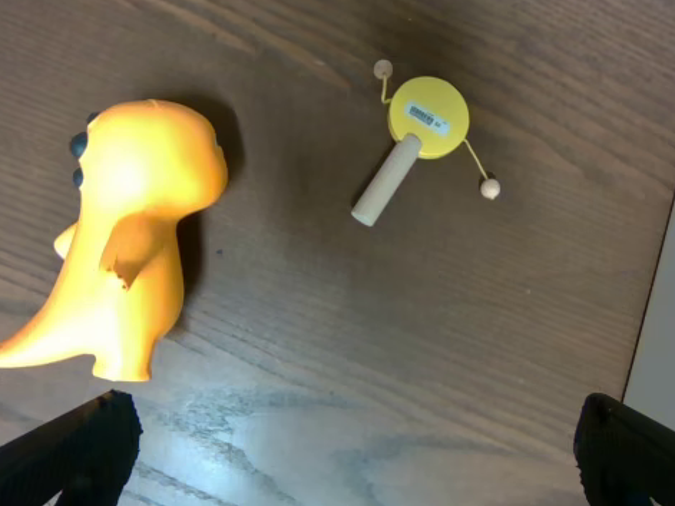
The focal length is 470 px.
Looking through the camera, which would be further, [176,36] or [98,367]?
[176,36]

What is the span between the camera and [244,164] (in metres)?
0.281

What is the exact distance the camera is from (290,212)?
28.1cm

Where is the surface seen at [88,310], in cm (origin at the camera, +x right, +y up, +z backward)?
(-11.3, -2.6, -21.3)

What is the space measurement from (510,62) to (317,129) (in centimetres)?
13.3

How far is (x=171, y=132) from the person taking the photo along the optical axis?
0.731ft

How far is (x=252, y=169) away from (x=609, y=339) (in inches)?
9.83

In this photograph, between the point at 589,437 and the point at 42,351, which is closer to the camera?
the point at 589,437

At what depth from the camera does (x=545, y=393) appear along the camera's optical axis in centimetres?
28.9

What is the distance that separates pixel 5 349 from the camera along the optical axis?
211mm

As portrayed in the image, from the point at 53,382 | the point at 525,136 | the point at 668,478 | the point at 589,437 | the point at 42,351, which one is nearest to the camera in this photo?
the point at 668,478

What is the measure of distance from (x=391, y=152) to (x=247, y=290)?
0.119 metres

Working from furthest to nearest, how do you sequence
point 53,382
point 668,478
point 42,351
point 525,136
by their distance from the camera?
point 525,136, point 53,382, point 42,351, point 668,478

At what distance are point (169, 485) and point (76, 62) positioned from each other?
0.830 feet

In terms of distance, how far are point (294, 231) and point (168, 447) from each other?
0.146 meters

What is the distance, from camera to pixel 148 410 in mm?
271

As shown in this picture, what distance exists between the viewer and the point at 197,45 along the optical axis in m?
0.282

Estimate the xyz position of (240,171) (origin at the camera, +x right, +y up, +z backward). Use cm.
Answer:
(-5.8, 4.9, -28.0)

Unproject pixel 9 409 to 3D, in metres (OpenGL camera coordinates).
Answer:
(-0.185, -0.088, -0.265)

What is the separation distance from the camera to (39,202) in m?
0.271

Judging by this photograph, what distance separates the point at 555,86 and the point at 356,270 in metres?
0.177

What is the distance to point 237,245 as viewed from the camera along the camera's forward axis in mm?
278

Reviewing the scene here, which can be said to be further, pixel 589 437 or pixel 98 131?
pixel 98 131
